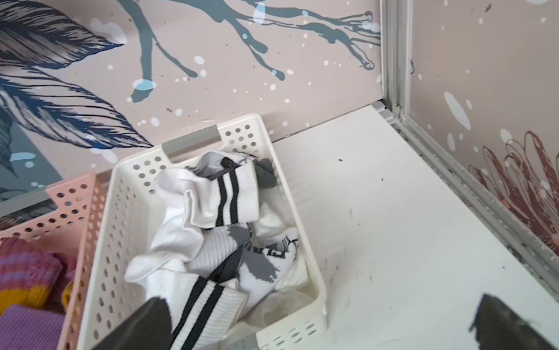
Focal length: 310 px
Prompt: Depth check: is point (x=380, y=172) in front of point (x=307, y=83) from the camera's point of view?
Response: yes

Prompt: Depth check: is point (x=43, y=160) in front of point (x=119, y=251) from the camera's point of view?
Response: no

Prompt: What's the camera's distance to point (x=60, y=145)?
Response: Close to 20.3 inches.

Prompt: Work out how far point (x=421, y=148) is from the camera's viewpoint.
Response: Around 19.2 inches.

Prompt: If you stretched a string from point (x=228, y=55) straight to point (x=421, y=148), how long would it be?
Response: Best guess: 13.5 inches.

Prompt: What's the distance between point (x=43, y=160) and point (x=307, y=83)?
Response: Straight line: 16.7 inches.

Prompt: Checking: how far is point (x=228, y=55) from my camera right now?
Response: 19.6 inches, roughly.

